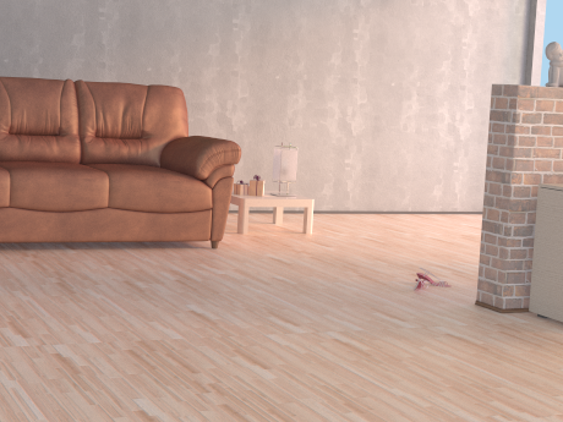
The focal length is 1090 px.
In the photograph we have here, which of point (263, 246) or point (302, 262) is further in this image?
point (263, 246)

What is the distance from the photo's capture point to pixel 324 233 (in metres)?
7.55

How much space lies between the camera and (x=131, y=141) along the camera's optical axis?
689 cm

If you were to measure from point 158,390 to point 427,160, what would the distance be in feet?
19.6

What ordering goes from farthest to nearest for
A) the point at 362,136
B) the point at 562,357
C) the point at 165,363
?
1. the point at 362,136
2. the point at 562,357
3. the point at 165,363

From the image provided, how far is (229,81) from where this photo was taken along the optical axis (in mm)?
8275

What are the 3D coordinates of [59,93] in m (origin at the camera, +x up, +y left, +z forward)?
(0.74, 1.39, 6.74)

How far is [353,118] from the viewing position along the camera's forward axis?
8777 millimetres

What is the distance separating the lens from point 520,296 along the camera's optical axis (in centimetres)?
511

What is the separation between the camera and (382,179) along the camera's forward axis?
8.97 m

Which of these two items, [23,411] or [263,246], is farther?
[263,246]

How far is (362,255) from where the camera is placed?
6.63 meters

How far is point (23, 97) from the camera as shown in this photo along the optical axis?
21.7 ft

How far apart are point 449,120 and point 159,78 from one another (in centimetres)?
261

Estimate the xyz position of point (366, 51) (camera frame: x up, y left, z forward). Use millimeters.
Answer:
(1289, -688, 8754)

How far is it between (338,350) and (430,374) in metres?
0.42

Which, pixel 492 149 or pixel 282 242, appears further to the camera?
pixel 282 242

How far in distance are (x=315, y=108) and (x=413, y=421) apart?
5.50 metres

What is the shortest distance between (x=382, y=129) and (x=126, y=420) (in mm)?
6037

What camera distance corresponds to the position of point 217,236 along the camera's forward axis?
649 cm

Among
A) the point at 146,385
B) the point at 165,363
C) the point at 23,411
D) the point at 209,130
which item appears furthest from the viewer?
the point at 209,130

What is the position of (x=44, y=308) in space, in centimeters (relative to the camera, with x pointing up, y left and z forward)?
(-41, 100, 456)

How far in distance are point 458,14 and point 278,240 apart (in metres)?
3.13
